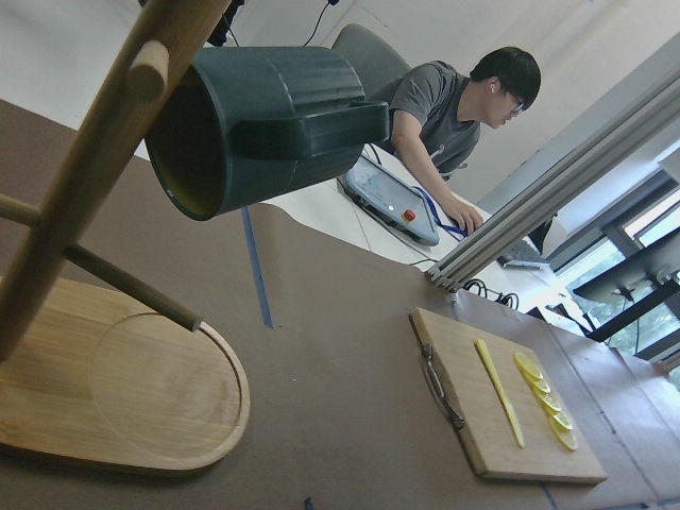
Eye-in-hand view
Question: Which is closer to the camera if you compare pixel 360,264 and pixel 130,63?
Answer: pixel 130,63

